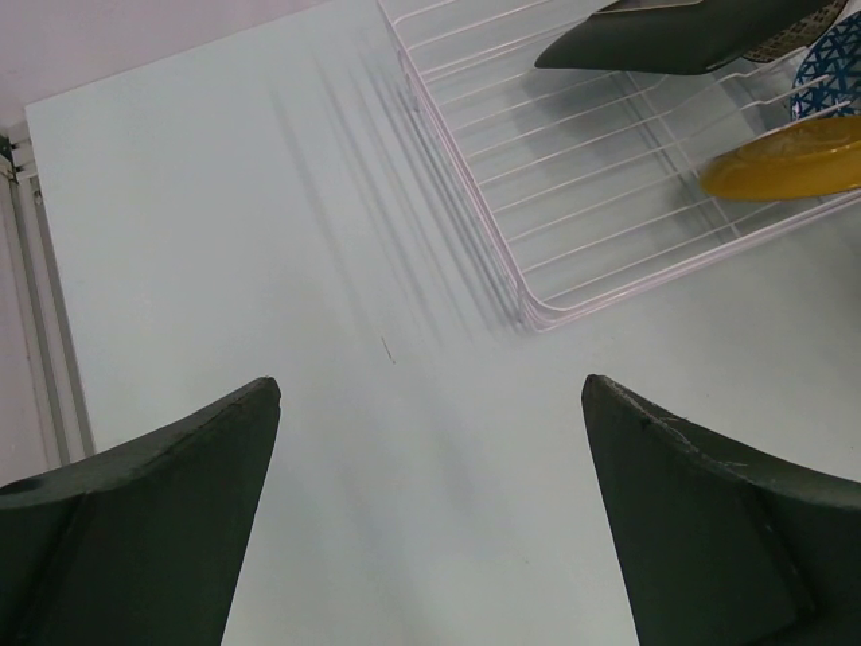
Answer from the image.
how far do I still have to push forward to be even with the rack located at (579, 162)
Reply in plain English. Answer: 34.2cm along the approach axis.
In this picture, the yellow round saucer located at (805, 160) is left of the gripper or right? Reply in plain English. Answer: Pretty sure it's right.
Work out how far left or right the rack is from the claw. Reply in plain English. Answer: 13.6cm right, roughly.
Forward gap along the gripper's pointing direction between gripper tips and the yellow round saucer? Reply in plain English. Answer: Roughly 24.7cm.
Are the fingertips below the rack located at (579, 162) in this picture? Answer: Yes.
